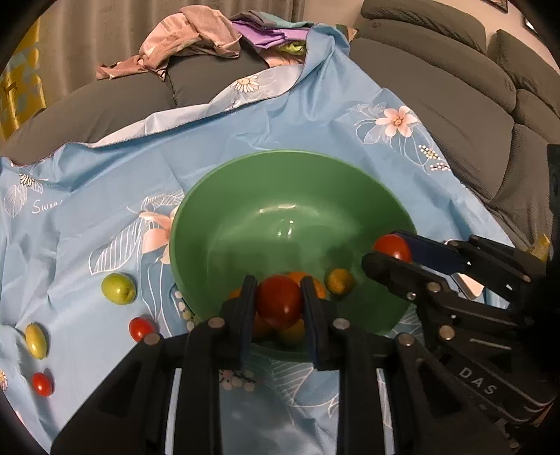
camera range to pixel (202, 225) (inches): 7.7
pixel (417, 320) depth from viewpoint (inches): 7.1
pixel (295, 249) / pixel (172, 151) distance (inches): 12.3
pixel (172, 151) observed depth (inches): 14.2
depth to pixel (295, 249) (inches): 9.4
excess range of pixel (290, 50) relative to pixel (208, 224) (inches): 9.0
